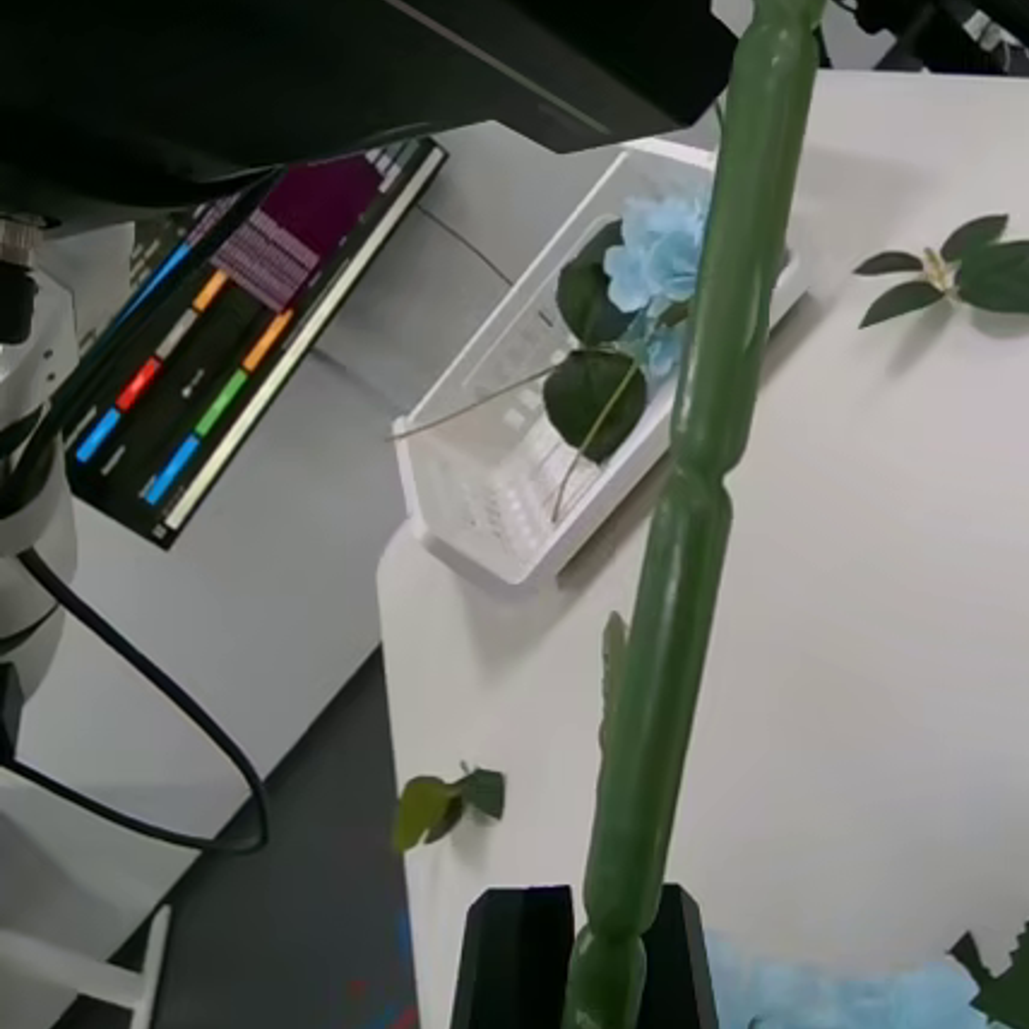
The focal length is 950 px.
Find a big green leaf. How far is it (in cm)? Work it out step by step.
Position in the image: (595, 407)
Opposite edges: (563, 436), (628, 359)
Span in pixels = sqrt((628 - 563)**2 + (436 - 359)**2) = 101 px
Real span ~ 8.5 cm
Distance from the camera = focal length * real span / span in pixels = 950 * 8.5 / 101 = 80.0 cm
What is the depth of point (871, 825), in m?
0.428
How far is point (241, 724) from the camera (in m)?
2.822
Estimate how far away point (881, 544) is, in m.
0.522
